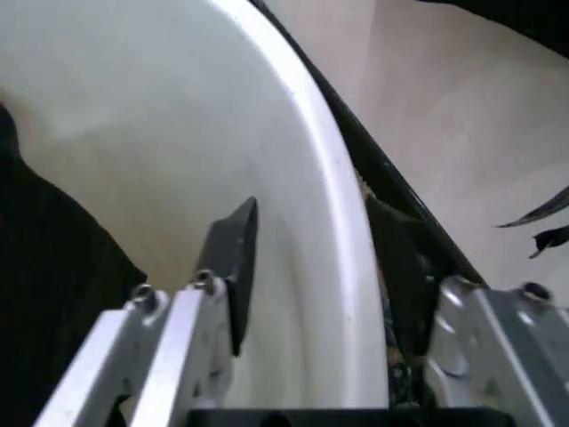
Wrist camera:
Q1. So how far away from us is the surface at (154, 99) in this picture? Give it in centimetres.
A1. Roughly 16.1 cm

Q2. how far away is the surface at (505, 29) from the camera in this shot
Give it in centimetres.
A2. Roughly 20.9 cm

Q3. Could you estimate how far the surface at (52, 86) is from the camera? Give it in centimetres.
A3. Roughly 15.9 cm

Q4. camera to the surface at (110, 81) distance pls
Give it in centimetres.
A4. Roughly 15.9 cm

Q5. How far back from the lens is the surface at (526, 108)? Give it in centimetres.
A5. Roughly 21.4 cm

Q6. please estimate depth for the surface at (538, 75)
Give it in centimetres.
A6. Roughly 20.2 cm

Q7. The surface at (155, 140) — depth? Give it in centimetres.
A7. Roughly 17.6 cm

